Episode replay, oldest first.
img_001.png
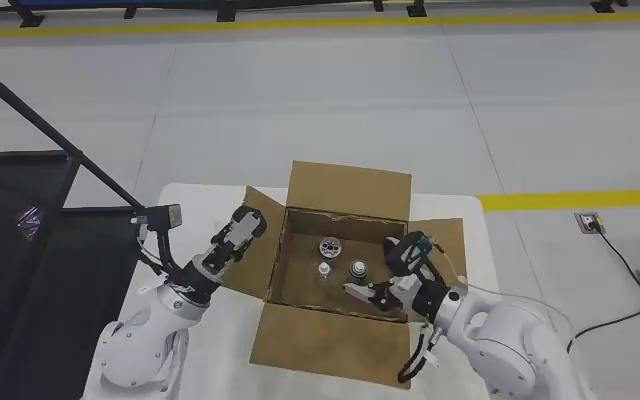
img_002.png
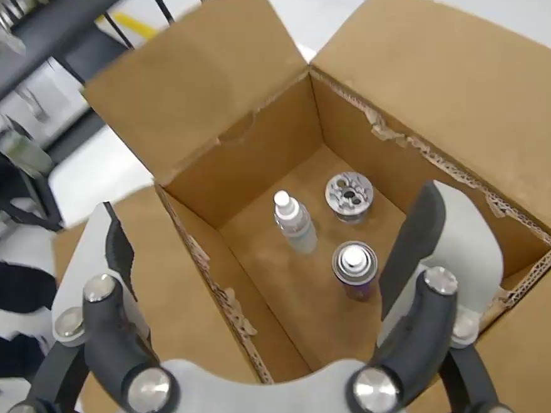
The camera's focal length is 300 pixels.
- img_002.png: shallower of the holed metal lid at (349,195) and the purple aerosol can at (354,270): The purple aerosol can.
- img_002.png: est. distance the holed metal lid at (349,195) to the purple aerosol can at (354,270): 0.118 m.
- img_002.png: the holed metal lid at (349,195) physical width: 0.062 m.
